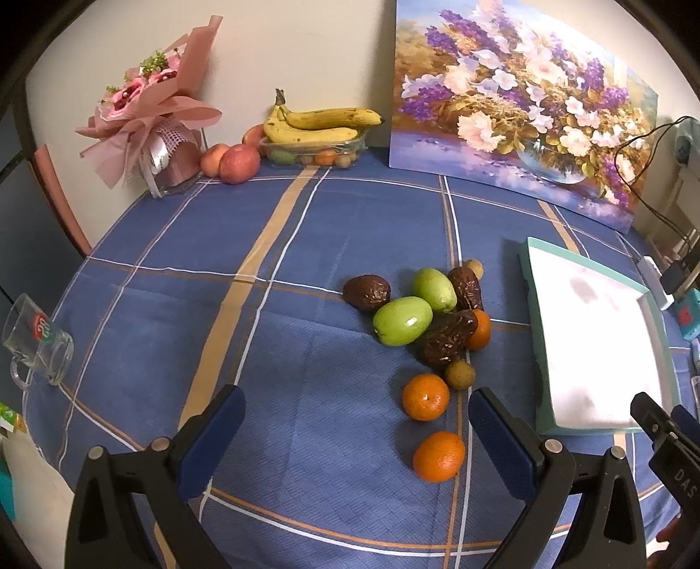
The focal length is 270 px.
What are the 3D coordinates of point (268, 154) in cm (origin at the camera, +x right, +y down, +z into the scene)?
(-15.1, -27.1, 40.3)

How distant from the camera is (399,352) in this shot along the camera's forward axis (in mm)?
226

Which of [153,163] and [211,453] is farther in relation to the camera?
[153,163]

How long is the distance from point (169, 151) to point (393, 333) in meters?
0.431

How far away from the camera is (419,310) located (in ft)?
0.694

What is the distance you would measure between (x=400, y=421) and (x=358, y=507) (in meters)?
0.074

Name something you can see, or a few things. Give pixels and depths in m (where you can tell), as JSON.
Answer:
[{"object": "flower painting", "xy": [516, 104], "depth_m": 0.286}, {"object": "pink bouquet", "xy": [148, 109]}, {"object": "glass mug", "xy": [37, 345]}, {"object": "clear fruit box", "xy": [313, 155]}]

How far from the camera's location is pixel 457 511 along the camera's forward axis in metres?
0.147

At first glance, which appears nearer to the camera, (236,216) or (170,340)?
(170,340)

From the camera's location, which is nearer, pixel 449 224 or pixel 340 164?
pixel 449 224

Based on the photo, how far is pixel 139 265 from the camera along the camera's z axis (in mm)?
295

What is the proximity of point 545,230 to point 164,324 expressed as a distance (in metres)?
0.529

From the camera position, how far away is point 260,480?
16.3 cm

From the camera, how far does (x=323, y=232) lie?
313 mm

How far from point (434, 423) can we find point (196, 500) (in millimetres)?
204

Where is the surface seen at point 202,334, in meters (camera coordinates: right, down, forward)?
(-0.149, 0.026, 0.235)

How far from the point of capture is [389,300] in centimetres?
23.9

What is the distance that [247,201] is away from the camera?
363mm
